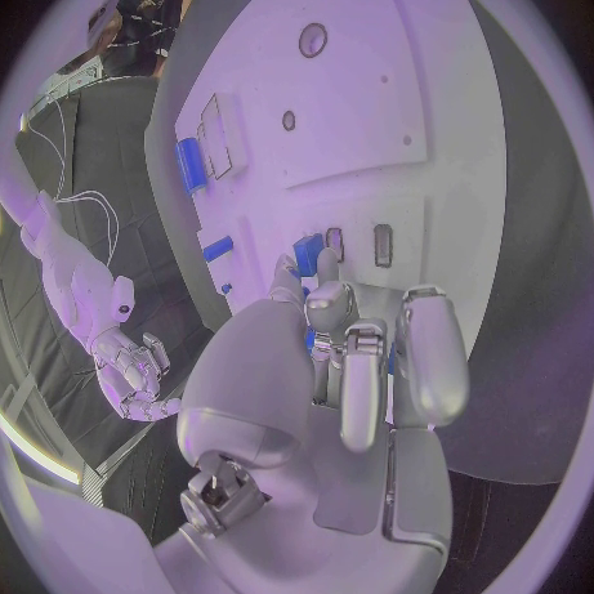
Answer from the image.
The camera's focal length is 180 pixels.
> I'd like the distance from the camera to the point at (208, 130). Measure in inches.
about 5.7 in
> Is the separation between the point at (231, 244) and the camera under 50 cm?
yep
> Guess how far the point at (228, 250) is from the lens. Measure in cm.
about 20.9 cm
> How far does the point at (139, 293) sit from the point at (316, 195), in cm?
about 108.9 cm
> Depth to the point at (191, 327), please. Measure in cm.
about 111.5 cm
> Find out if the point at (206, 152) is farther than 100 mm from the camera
yep
